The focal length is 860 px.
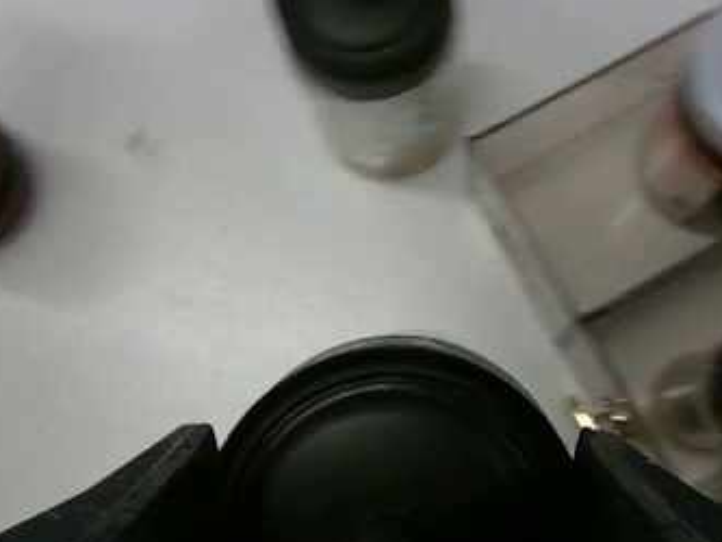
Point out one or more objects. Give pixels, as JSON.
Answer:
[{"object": "clear tray", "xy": [543, 222]}, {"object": "black-capped clear jar", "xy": [363, 27]}]

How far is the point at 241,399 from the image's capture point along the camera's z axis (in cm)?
36.6

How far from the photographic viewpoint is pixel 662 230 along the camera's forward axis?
1.187ft

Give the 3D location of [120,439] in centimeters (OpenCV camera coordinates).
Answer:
(-10.4, 7.3, 36.8)

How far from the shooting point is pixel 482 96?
1.260ft

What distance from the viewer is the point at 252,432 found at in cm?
12.9

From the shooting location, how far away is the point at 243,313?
14.74 inches

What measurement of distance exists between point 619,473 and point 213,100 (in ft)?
1.041

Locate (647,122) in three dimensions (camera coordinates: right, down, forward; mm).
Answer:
(125, -65, 372)

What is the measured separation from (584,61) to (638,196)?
66mm

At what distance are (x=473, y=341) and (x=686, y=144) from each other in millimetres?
117

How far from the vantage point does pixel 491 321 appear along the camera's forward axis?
363 millimetres

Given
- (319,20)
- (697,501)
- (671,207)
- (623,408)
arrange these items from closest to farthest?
(697,501), (319,20), (623,408), (671,207)

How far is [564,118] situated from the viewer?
343 millimetres

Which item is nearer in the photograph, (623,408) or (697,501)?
(697,501)

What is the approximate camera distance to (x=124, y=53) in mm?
406

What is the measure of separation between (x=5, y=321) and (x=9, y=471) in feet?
0.217

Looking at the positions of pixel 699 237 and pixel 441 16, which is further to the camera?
pixel 699 237
